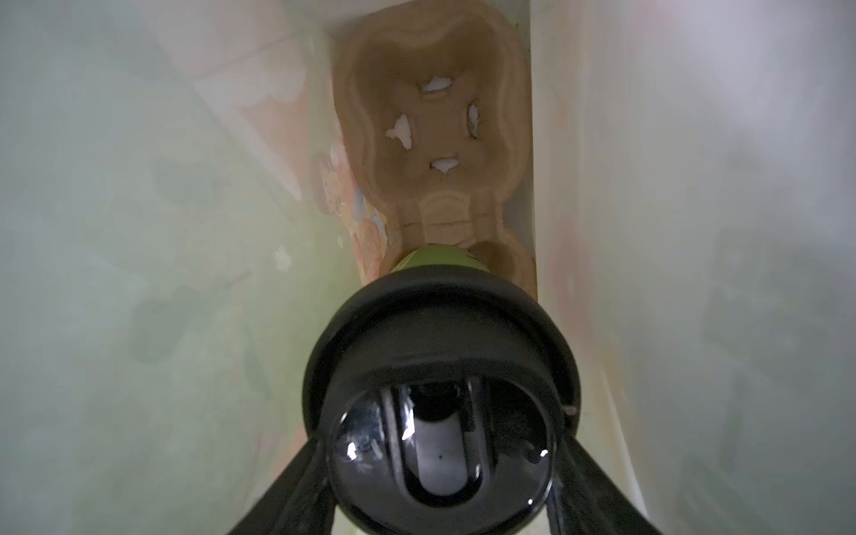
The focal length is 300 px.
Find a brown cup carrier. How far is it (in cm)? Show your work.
Pixel: (429, 75)
Edge pixels: (346, 151), (530, 147)
Span in pixels = sqrt((530 - 346)**2 + (151 - 147)**2) = 184 px
Real span ~ 10.8 cm
Depth = focal length * real span / span in pixels = 300 * 10.8 / 184 = 17.6 cm
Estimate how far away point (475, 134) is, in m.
0.20
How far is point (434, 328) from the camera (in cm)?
7.5
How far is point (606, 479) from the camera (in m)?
0.08
